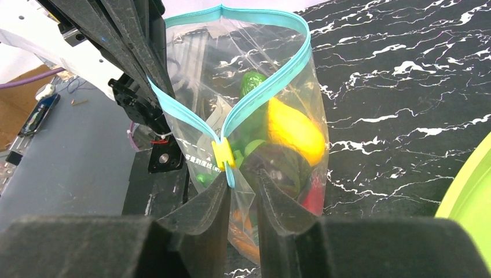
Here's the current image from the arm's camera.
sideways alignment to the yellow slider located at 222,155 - 1cm left
